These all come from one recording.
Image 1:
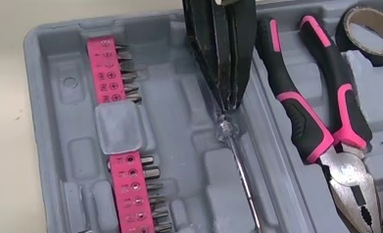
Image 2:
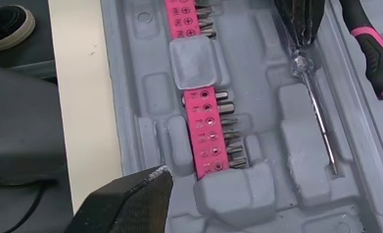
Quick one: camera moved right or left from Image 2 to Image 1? right
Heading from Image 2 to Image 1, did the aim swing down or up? up
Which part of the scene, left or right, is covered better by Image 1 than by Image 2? right
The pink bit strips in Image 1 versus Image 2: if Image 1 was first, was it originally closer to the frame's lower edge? yes
